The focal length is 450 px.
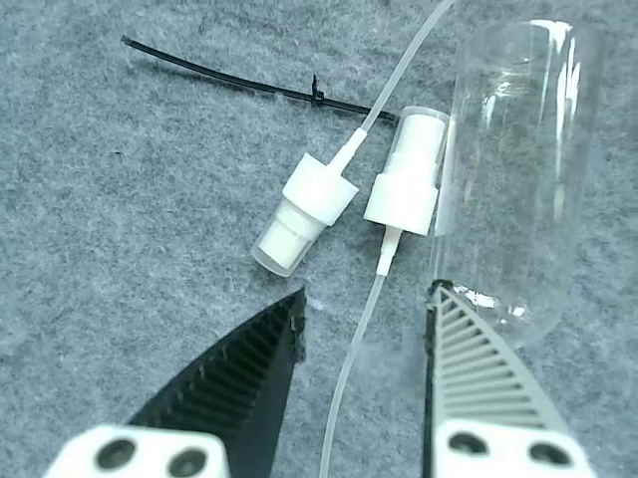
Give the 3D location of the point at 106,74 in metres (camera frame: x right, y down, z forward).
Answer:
(-0.084, -0.065, 0.178)

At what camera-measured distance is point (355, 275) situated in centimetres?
17.1

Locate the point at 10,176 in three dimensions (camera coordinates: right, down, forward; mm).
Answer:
(-126, -25, 184)

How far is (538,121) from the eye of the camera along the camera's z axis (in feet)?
0.531

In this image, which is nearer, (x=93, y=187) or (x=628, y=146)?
(x=628, y=146)

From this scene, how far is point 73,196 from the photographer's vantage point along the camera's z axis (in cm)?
18.2

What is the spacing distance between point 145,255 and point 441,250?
0.115 m

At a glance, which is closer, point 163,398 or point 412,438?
point 163,398

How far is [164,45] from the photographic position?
175 mm

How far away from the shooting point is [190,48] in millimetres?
174

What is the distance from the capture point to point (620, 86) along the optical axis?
0.159 metres

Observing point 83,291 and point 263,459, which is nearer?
point 263,459

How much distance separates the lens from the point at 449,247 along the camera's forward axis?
0.167 m

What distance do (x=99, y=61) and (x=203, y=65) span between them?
0.043 m

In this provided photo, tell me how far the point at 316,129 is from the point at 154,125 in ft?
0.210

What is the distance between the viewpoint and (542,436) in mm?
74

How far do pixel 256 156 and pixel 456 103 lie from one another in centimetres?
7.7

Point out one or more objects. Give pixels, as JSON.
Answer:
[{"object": "black cable tie", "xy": [229, 77]}]
